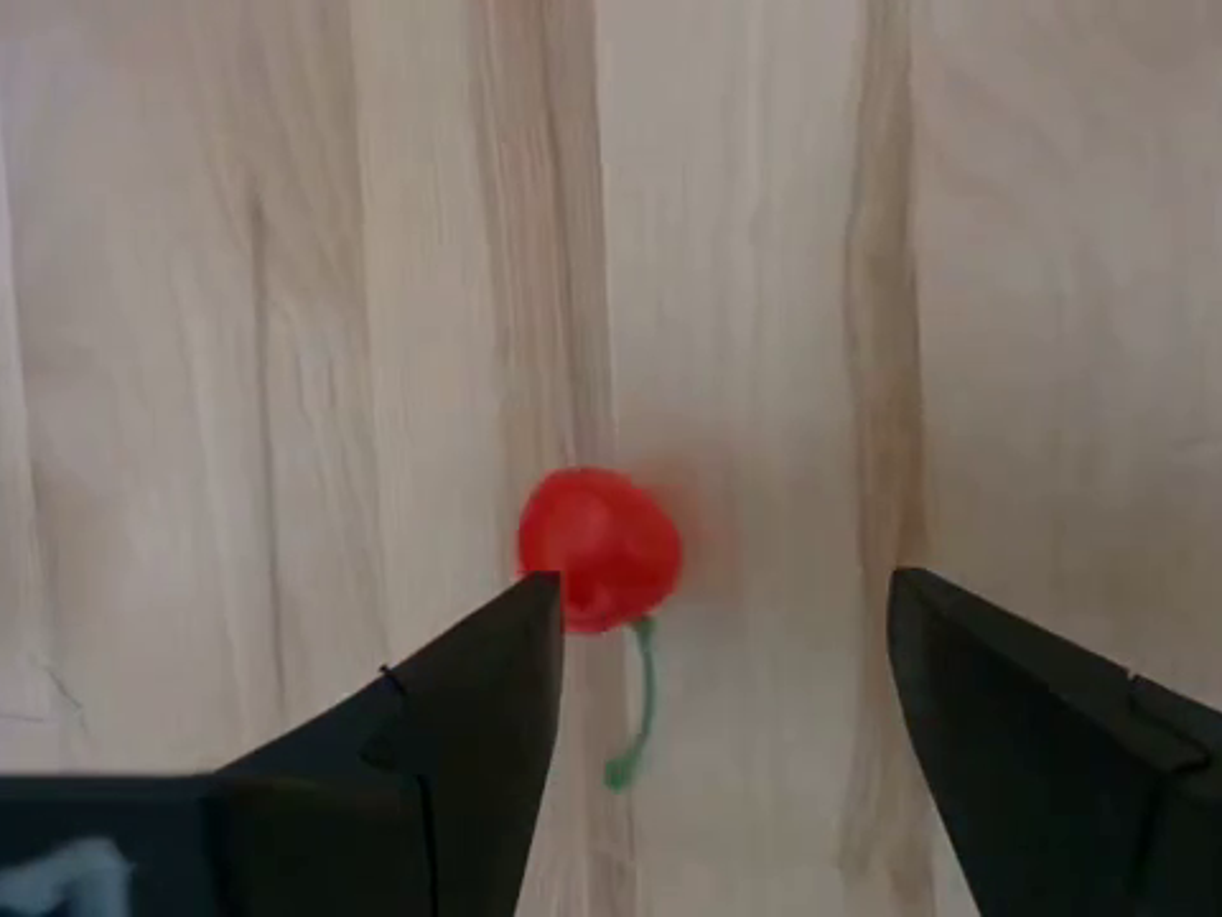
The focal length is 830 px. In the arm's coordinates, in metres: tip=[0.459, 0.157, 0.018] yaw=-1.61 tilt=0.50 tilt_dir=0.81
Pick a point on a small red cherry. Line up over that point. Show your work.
Small red cherry: at (602, 541)
Where the gripper would land: (760, 580)
Gap right in the picture ≈ -0.020 m
Gap up in the picture ≈ 0.007 m
Picture right, in the arm's axes = (cos(yaw), sin(yaw)) = (cos(-1.61), sin(-1.61)) = (-0.039, -0.999)
Picture up, in the arm's axes = (-sin(yaw), cos(yaw)) = (0.999, -0.039)
Move = gap right × picture right + gap up × picture up = -0.020 × (-0.039, -0.999) + 0.007 × (0.999, -0.039) = (0.008, 0.020) m
Goal = tip + move = (0.459, 0.157) + (0.008, 0.020) = (0.467, 0.177) m
Distance to move = √(0.008² + 0.020²) = 0.022 m
Lined up already (within 0.02 m)? 0.022 ≥ 0.02, so no
